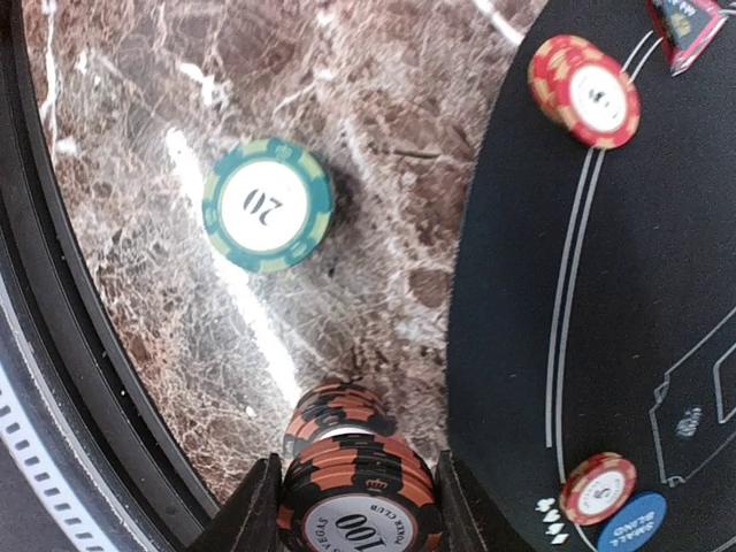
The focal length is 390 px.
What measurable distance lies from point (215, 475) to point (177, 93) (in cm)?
16.5

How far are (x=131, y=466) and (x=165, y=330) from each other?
0.08 meters

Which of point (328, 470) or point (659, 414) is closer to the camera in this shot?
point (328, 470)

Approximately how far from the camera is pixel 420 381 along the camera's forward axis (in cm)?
14.9

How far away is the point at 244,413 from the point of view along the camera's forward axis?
15.1 centimetres

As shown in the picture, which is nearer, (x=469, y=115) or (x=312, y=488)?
(x=312, y=488)

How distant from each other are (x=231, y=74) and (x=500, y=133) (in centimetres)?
10.7

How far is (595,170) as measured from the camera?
0.14 meters

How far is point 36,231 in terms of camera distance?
143 millimetres

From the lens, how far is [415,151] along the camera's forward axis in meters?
0.14

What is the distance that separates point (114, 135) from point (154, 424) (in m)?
0.13

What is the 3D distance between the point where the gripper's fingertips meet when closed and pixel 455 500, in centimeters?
3.1

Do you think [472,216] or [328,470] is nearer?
[328,470]

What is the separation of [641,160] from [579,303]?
0.07 metres

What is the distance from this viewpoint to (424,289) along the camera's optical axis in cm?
14.5

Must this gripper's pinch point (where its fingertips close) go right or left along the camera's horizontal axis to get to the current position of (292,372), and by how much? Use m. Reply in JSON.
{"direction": "left", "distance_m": 0.026}

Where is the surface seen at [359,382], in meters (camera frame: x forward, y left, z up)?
(0.149, -0.001, -0.041)

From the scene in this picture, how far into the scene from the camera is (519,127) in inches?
5.32

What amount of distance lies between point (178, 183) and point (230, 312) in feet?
0.18

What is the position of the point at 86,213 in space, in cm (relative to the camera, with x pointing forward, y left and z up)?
(14.2, 11.8, 2.8)

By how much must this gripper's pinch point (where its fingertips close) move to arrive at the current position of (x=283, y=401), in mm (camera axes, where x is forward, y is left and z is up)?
(57, 30, 2)

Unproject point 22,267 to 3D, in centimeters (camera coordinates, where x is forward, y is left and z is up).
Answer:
(14.5, 16.5, 0.5)

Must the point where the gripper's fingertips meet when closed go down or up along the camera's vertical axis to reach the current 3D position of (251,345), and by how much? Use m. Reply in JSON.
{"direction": "up", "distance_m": 0.025}

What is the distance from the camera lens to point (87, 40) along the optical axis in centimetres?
13.2

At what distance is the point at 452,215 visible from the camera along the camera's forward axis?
0.14 m
